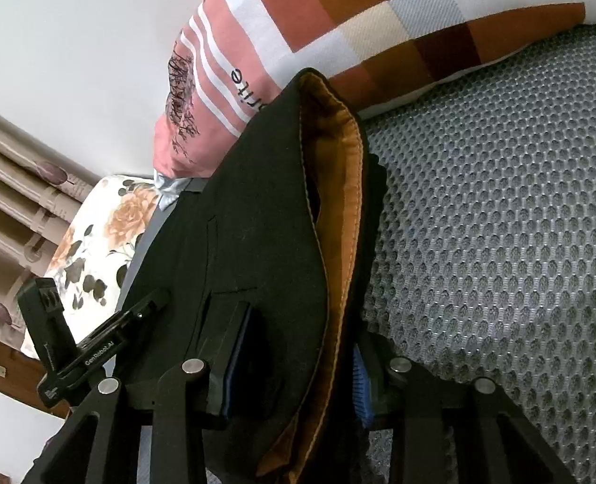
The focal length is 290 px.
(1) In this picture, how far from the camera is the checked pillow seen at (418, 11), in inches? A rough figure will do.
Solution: The z-distance from the camera to the checked pillow seen at (418, 11) is 5 in.
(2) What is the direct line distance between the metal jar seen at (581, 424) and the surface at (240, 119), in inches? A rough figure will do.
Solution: I can't see the metal jar here.
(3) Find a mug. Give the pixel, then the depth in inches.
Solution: I can't spot any mug.
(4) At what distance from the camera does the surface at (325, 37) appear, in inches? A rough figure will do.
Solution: Measured from the camera, the surface at (325, 37) is 6 in away.
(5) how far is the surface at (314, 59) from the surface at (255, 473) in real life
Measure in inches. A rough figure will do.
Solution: Between the surface at (255, 473) and the surface at (314, 59), the distance is 9 in.
